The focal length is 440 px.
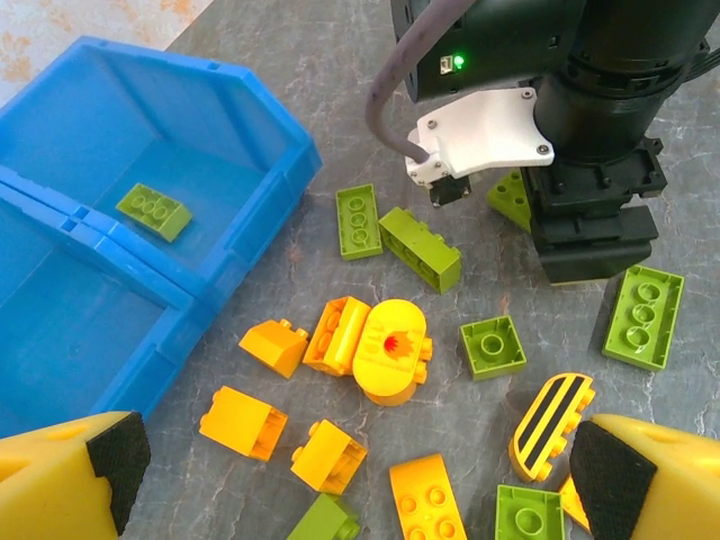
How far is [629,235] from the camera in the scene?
23.5cm

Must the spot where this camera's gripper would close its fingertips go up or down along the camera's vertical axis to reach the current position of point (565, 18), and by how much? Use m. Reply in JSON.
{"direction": "up", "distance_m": 0.124}

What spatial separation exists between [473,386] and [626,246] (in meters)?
0.12

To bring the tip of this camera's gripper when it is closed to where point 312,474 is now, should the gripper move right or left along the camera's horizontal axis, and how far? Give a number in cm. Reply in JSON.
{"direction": "left", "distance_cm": 2.4}

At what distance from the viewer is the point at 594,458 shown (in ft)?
0.28

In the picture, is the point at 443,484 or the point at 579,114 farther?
the point at 443,484

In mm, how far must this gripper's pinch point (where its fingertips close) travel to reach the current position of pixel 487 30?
142

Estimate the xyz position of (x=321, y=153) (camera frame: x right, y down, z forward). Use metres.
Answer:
(-0.031, -0.110, 0.415)

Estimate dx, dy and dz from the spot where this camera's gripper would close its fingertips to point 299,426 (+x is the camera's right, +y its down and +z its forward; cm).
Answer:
(-3.8, 6.9, 20.1)

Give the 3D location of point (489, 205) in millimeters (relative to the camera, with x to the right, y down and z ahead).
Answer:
(106, -51, 346)

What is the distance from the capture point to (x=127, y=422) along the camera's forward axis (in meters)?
0.09

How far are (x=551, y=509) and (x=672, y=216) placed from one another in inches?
8.60

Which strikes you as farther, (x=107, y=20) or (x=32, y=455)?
(x=107, y=20)

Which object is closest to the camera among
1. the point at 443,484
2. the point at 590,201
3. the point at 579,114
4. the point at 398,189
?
the point at 579,114

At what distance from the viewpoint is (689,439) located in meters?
0.08

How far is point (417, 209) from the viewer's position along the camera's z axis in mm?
359

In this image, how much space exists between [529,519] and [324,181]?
293mm

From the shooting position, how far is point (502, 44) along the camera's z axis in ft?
0.52

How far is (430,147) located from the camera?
0.779ft

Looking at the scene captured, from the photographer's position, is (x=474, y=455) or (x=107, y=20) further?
(x=107, y=20)

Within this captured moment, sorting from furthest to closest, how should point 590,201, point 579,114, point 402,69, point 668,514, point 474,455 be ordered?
point 474,455, point 590,201, point 579,114, point 402,69, point 668,514

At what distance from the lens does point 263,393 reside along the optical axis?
1.022 ft

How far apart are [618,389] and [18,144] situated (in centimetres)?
48.9

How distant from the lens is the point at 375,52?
18.59 inches

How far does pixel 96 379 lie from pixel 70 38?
0.39 meters

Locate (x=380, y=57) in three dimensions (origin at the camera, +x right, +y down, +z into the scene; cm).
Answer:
(2.8, -22.5, 46.6)

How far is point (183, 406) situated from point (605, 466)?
0.30m
